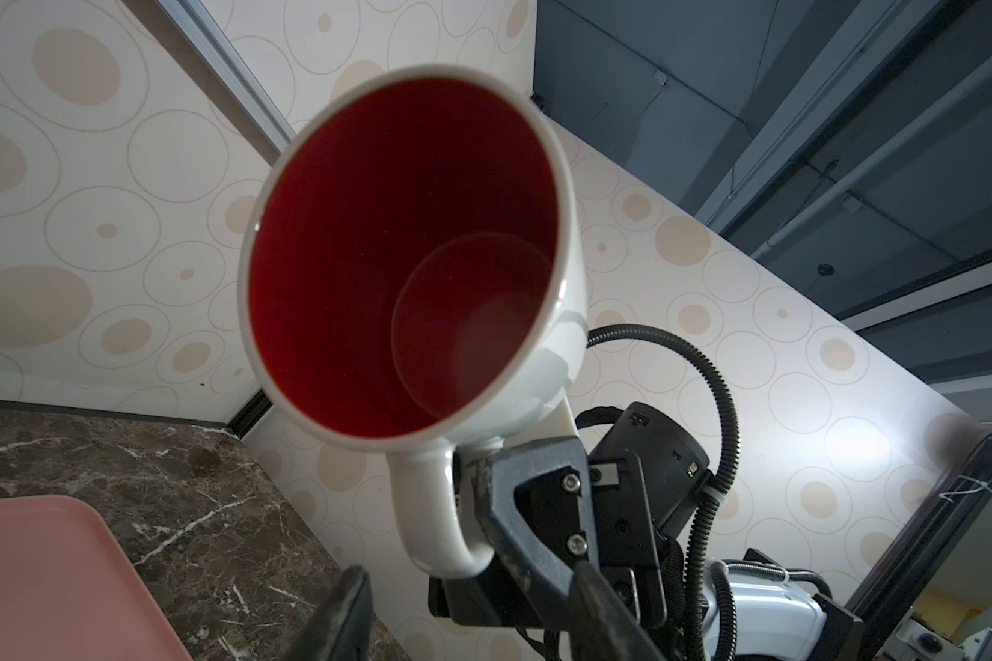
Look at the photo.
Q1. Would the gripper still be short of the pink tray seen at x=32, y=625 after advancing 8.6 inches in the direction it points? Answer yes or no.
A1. No.

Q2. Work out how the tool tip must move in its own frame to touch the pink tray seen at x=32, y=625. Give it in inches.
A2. Using the gripper's own axes, the move from the fingertips to the pink tray seen at x=32, y=625 is 13.1 inches to the left, 8.9 inches down and 5.2 inches forward.

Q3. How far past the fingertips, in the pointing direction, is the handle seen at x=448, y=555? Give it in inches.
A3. Ignoring sideways offset, the handle seen at x=448, y=555 is ahead of the fingertips along the gripper's axis by 0.2 inches.

